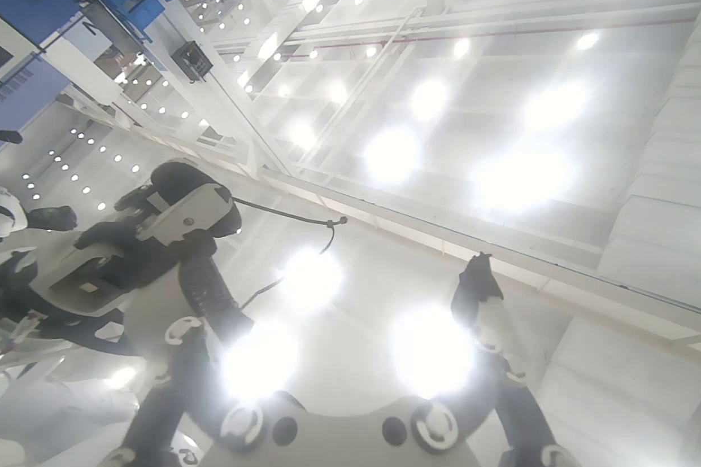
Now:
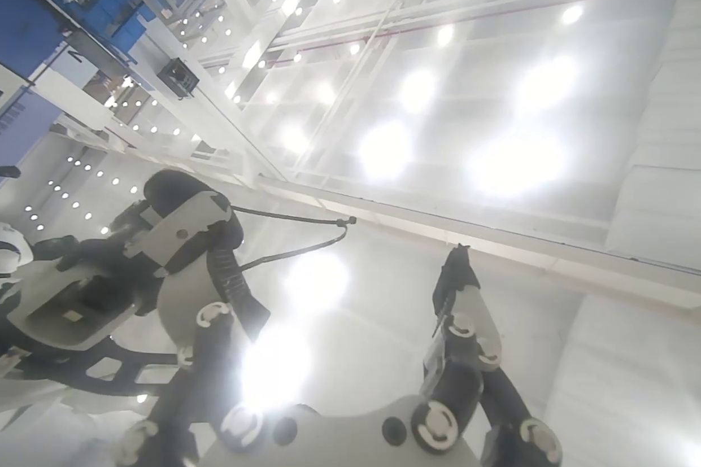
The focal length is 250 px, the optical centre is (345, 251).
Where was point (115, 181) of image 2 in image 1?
[117, 158]
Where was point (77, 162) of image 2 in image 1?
[80, 134]
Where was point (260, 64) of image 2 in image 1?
[275, 56]
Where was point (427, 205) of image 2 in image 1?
[427, 213]
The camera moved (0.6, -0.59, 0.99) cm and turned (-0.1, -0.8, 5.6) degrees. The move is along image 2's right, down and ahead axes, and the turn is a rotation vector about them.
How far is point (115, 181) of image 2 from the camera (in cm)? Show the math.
Match in image 1: (117, 158)
Lens distortion: small
Corrected for the turn = (117, 158) rotated by (0.1, 0.8, -5.6) degrees = (115, 181)
Shift in x = 115 - 115 = 0 px, too small to triangulate
Estimated depth ~ 607.5 cm
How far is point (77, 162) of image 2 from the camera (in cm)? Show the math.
Match in image 1: (80, 134)
Lens distortion: small
Corrected for the turn = (80, 134) rotated by (0.1, 0.8, -5.6) degrees = (77, 161)
Shift in y = 161 - 162 = -1 px, too small to triangulate
Estimated depth ~ 647.1 cm
